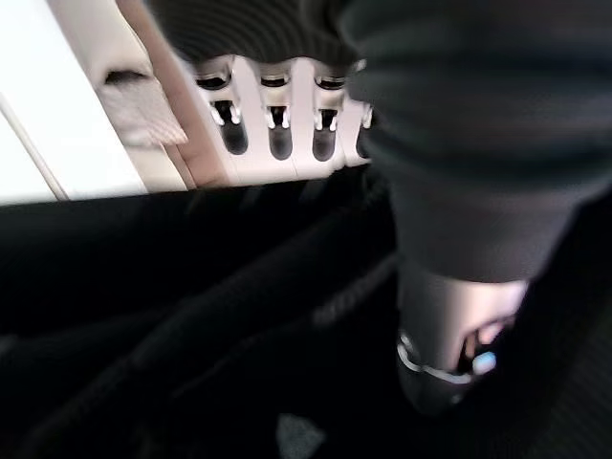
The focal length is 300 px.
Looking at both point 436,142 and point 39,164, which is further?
point 39,164

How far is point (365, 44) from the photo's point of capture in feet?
0.20

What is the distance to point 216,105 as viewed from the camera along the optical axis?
0.499 ft

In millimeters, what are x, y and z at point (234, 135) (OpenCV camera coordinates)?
(-47, -66, 179)

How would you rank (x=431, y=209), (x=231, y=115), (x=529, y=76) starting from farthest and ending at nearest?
(x=231, y=115), (x=431, y=209), (x=529, y=76)

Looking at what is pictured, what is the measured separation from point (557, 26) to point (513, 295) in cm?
6.5

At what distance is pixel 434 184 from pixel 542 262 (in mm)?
36

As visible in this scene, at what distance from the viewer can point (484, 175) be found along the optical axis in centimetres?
6.0

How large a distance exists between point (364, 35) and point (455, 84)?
0.02 meters

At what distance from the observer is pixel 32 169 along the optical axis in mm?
670

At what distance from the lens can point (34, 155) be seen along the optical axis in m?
0.69

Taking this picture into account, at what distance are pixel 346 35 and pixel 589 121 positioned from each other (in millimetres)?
48

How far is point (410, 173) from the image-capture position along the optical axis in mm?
70

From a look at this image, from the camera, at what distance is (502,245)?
6.9 cm

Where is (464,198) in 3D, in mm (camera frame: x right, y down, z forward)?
(32, -10, 62)

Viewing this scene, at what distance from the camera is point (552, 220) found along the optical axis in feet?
0.21

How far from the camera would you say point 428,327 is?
0.312 ft

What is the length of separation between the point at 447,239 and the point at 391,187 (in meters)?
0.02

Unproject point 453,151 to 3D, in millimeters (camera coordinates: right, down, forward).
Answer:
(30, -20, 63)

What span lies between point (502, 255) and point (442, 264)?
0.01 metres

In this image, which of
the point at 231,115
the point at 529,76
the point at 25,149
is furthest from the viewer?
the point at 25,149

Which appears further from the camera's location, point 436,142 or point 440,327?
point 440,327

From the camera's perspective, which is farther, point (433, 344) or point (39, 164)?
point (39, 164)
